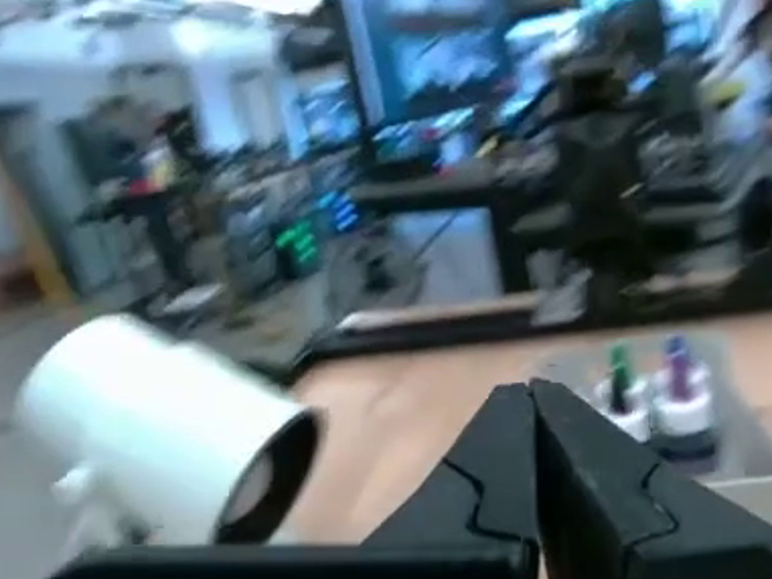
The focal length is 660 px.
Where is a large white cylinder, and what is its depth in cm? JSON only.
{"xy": [187, 436], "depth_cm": 36.3}
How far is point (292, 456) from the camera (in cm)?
43.1
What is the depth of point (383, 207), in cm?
136.3
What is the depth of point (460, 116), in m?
1.55
